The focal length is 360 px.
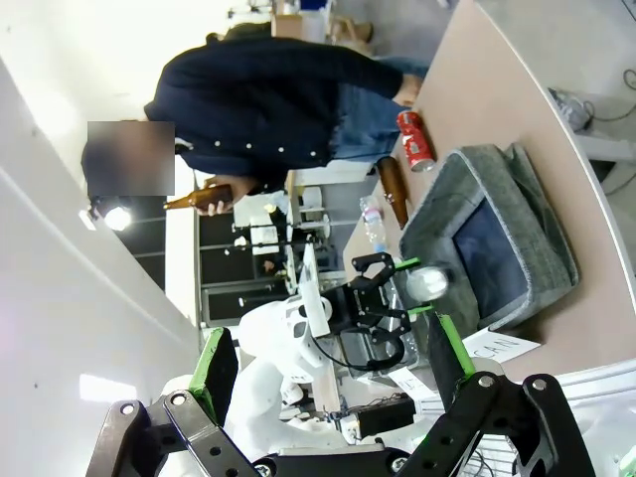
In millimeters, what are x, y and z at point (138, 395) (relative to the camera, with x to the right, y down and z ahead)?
(-1596, 1347, 2908)

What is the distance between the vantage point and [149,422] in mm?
91

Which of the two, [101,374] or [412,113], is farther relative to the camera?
[101,374]

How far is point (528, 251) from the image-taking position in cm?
31.5

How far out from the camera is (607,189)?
83.6 centimetres

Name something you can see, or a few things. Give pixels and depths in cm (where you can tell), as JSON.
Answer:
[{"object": "brown bottle", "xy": [391, 189]}, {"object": "red can", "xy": [416, 138], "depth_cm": 61.4}]

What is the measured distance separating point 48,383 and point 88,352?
0.615m

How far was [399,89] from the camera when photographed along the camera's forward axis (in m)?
0.870

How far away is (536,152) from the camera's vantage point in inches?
14.13

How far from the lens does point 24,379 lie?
1562mm

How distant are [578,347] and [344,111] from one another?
0.817 metres

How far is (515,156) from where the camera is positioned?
0.375 meters

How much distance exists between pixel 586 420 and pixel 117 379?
3.196 meters

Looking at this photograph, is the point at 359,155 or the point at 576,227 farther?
the point at 359,155

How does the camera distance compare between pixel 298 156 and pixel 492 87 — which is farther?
pixel 298 156

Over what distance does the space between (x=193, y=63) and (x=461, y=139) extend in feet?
2.157

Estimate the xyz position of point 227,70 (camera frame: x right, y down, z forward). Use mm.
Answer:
(-207, -440, 801)

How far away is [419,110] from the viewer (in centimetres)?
63.6
